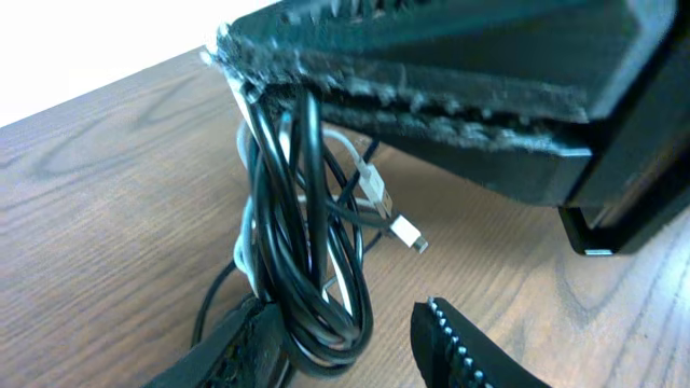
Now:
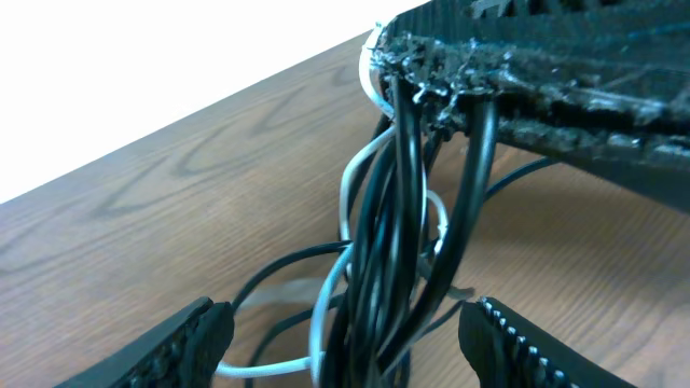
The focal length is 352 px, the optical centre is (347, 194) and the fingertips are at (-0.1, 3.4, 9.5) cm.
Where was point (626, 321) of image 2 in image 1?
[496, 286]
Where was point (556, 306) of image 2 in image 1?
[441, 281]
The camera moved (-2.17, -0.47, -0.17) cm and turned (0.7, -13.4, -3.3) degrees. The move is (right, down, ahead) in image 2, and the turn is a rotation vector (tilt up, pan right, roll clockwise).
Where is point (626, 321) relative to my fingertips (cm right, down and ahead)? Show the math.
In image 1: (496, 286)
Lens distortion: small, but the shift is too small to rely on once the turn is undone
Depth by eye ≈ 25.2 cm
Right of the camera ≈ 20.3 cm
Down from the camera ≈ 9.3 cm
From the fingertips = (right, down, depth) − fingertips = (20.3, 9.3, 25.2) − (-0.1, 3.4, 9.5) = (20.4, 5.9, 15.7) cm
Would closing now pinch that exact spot? no
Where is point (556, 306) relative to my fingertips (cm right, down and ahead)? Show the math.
In image 1: (441, 281)
Lens distortion: small, but the shift is too small to rely on once the turn is undone
Depth by eye ≈ 26.4 cm
Right of the camera ≈ 15.9 cm
Down from the camera ≈ 8.5 cm
From the fingertips = (right, down, depth) − fingertips = (15.9, 8.5, 26.4) − (-0.1, 3.4, 9.5) = (16.0, 5.1, 16.9) cm
Would closing now pinch that exact spot? no
